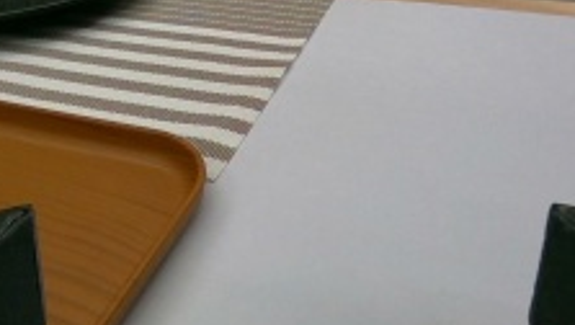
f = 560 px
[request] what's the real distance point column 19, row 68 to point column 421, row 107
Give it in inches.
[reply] About 8.8 inches.
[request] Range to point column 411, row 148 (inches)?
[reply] Somewhere near 10.0 inches.
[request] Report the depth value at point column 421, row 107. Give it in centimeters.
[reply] Its depth is about 28.3 centimeters.
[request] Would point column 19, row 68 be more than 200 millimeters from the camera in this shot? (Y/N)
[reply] Y.
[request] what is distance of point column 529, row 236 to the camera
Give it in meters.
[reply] Somewhere near 0.208 meters.
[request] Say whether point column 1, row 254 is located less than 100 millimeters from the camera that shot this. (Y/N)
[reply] Y.
